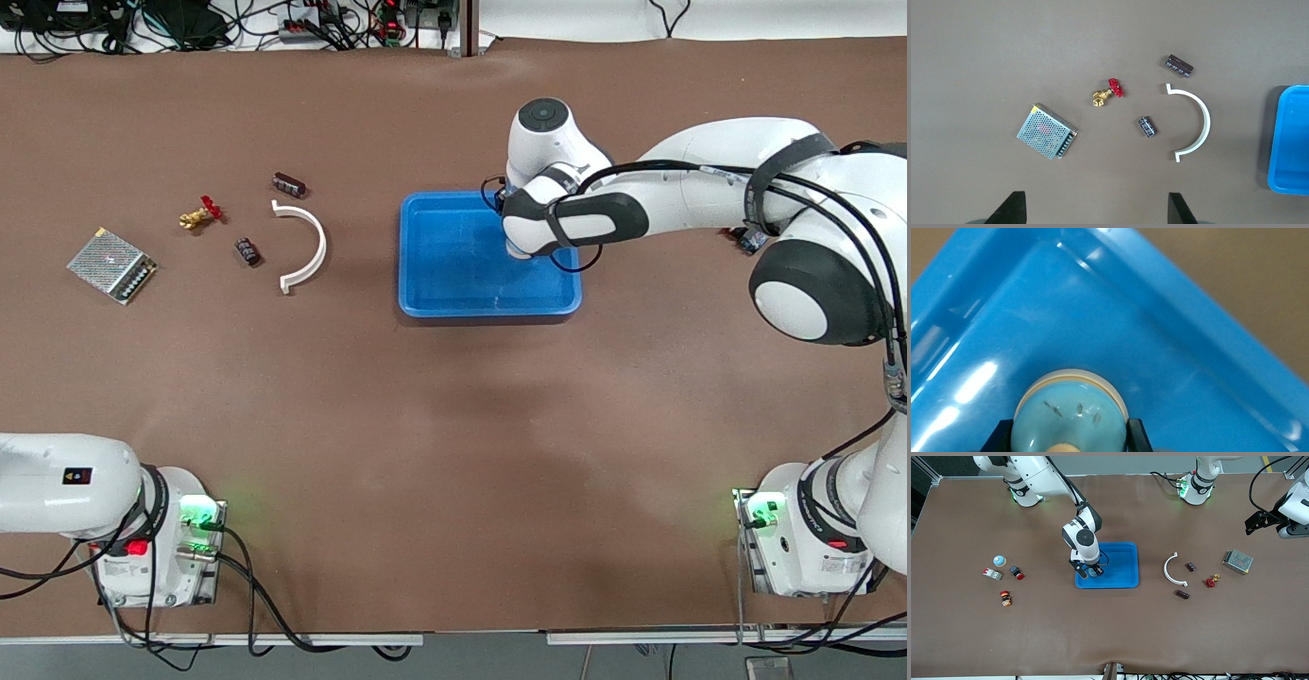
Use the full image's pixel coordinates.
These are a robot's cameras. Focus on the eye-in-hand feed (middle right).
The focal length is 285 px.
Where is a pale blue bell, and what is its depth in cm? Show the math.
Position in the image: (1071, 428)
Edge pixels: (1012, 431), (1126, 438)
Apparent size = sqrt((1126 - 1012)**2 + (438 - 431)**2) = 114 px
Actual size ~ 5.4 cm
Distance = focal length * actual size / apparent size = 285 * 5.4 / 114 = 13.5 cm
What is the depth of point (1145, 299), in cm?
14.7
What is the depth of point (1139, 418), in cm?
16.8
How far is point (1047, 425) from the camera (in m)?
0.13
